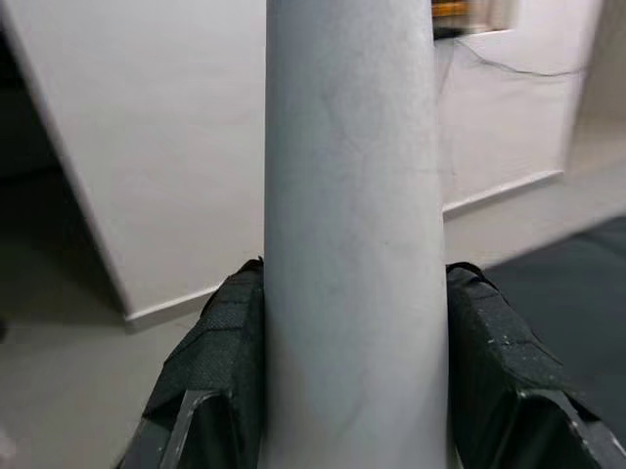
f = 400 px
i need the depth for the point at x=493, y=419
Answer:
62 mm
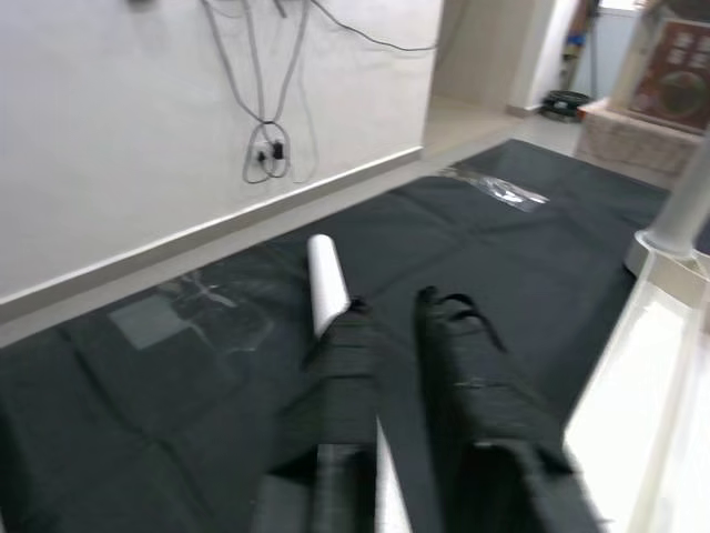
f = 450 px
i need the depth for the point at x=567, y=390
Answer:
351 mm
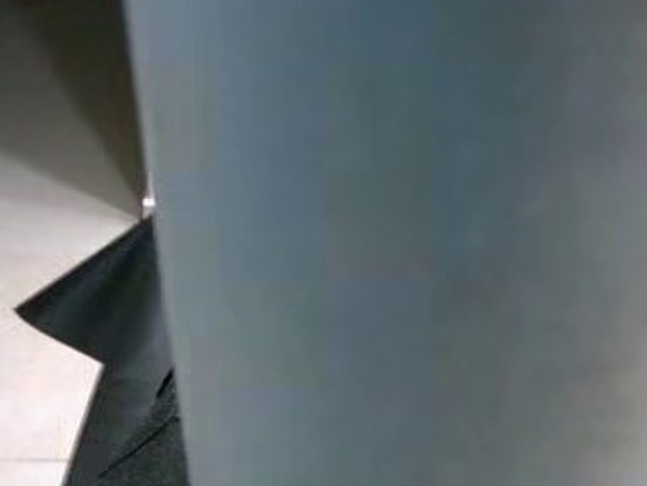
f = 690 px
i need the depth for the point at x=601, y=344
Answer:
46 mm
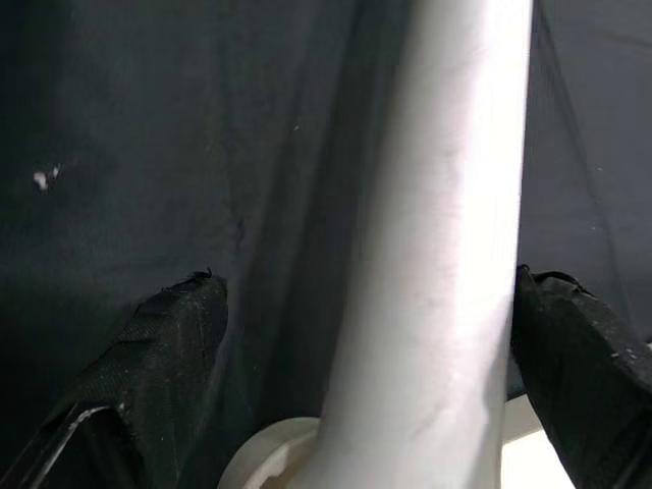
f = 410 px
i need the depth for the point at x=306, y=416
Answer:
136 mm
